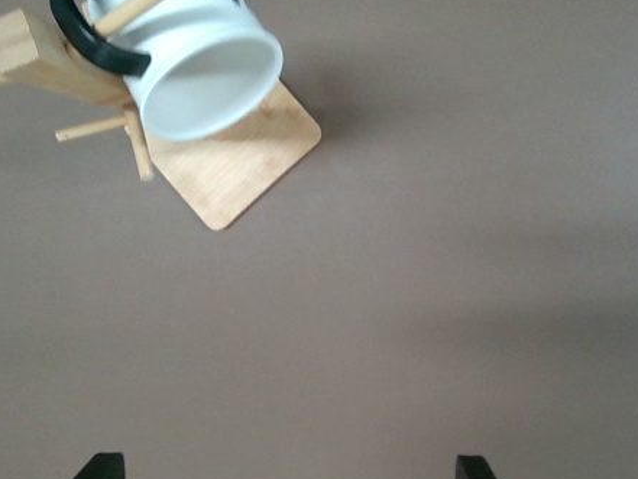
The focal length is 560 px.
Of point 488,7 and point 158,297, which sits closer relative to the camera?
point 488,7

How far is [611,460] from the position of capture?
574 mm

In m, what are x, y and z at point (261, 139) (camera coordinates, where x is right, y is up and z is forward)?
(-0.060, 0.104, 0.595)

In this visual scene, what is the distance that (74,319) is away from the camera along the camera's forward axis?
25.59 inches

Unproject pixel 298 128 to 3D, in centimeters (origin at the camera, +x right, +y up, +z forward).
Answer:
(-2.1, 11.5, 59.0)

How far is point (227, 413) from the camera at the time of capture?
2.071ft

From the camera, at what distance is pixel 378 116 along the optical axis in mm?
584

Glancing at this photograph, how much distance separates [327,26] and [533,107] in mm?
223

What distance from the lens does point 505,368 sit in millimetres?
583

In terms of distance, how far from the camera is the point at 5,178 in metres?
0.65

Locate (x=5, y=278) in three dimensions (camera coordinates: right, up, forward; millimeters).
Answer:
(-369, -46, 659)

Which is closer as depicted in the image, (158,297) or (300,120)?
(300,120)

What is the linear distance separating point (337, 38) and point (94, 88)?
12.16 inches

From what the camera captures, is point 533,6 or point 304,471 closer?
point 533,6

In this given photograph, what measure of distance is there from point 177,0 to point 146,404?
479mm

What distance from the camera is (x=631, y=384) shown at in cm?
56.6

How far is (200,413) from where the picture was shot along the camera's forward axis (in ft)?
2.09

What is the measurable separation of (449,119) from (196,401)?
416 mm

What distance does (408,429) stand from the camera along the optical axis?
1.977ft

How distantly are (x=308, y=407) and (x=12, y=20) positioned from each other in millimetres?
469

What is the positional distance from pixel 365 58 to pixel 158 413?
0.46m
